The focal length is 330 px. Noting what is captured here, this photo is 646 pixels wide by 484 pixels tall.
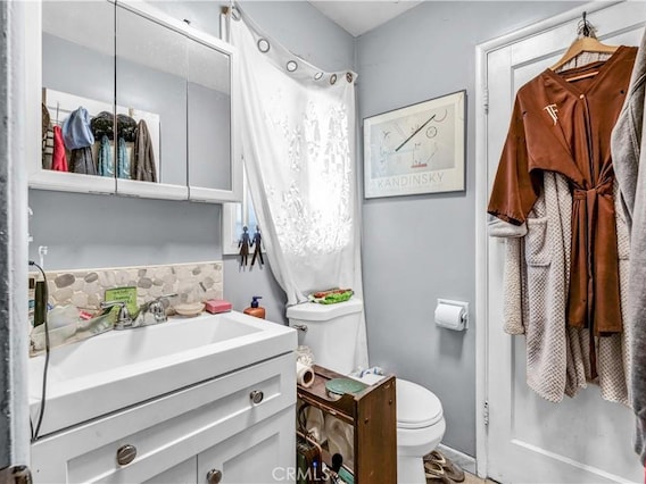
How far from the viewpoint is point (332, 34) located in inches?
78.3

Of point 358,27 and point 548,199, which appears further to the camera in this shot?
point 358,27

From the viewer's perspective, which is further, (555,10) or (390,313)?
(390,313)

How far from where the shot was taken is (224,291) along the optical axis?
1488 millimetres

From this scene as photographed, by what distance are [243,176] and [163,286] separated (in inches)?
23.0

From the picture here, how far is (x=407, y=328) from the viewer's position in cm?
188

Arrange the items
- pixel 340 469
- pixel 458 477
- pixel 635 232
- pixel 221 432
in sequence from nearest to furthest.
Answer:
pixel 635 232 < pixel 221 432 < pixel 340 469 < pixel 458 477

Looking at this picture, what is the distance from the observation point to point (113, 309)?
113 cm

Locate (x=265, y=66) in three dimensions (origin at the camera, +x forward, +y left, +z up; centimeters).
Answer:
(160, 27, 84)

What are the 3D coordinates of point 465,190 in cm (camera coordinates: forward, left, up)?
(164, -72, 26)

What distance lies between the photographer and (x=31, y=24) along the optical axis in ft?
3.12

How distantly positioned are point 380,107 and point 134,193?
4.74ft

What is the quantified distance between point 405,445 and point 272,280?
92cm

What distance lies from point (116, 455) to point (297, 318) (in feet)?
3.10

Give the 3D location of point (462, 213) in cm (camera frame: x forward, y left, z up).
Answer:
(166, -71, 15)

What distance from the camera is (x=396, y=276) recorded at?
1936 mm

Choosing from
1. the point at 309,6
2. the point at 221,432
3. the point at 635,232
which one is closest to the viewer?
the point at 635,232

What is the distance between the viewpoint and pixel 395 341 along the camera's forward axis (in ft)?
6.35

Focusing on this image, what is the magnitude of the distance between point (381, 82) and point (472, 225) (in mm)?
1027

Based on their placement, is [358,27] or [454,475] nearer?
[454,475]

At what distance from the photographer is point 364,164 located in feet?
6.79

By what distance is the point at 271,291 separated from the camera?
1.67 metres

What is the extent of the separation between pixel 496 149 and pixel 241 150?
1167mm
